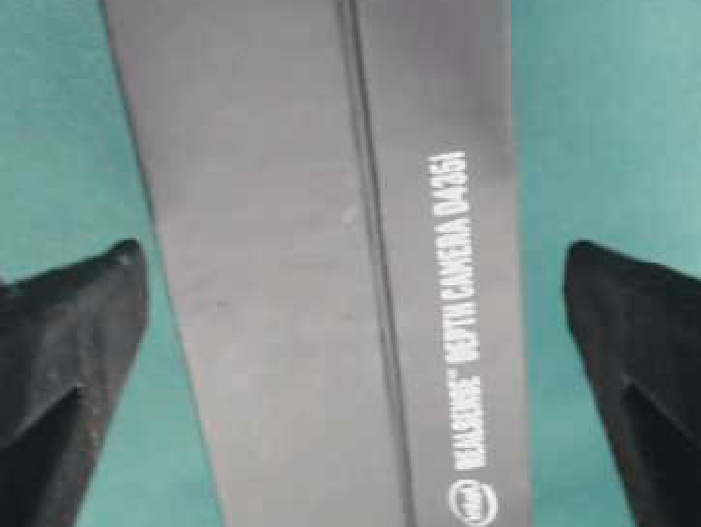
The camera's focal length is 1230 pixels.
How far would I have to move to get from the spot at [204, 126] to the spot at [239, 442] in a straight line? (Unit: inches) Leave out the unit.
2.2
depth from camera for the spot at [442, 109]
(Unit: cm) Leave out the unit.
16.3
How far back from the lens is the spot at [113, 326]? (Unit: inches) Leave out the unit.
5.9
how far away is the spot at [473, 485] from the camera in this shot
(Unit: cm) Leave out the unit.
20.0
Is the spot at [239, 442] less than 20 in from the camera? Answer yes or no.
Yes
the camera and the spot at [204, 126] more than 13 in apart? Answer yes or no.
No
